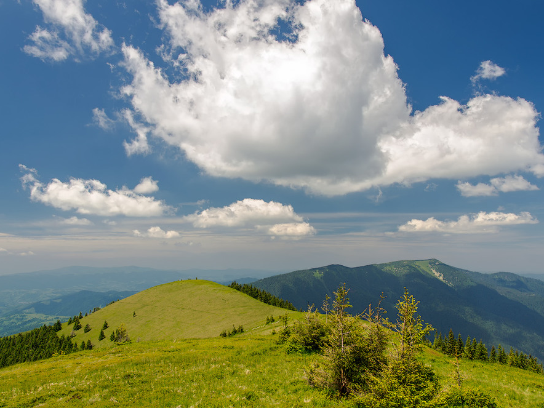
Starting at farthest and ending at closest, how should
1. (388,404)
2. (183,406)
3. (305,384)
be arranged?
1. (305,384)
2. (183,406)
3. (388,404)

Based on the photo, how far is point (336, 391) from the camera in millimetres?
18982

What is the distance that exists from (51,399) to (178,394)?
8615mm

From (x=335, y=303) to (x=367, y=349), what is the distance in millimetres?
3911

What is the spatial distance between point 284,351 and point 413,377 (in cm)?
2203

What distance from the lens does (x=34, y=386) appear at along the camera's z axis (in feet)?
68.0

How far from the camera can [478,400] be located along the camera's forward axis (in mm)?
16246

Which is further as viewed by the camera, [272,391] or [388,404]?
[272,391]

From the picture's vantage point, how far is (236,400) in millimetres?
18698

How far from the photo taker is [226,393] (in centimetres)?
1988

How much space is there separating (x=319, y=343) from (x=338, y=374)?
14302 millimetres

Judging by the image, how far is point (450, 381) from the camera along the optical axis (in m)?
21.3

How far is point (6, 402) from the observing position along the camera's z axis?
18082 millimetres

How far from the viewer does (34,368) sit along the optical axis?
30042 mm

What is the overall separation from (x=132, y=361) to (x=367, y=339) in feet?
77.2

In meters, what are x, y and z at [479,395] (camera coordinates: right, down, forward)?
(13.78, 13.17, 16.50)

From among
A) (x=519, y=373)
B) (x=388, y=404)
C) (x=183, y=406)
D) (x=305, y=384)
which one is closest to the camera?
(x=388, y=404)

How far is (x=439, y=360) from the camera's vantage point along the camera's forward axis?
3557 centimetres

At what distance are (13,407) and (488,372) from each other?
4711 cm

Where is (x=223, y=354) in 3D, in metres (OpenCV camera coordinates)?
(-5.80, 18.97, 31.44)

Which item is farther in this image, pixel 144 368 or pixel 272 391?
pixel 144 368

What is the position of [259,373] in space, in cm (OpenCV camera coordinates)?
(-115, 1706, 2502)
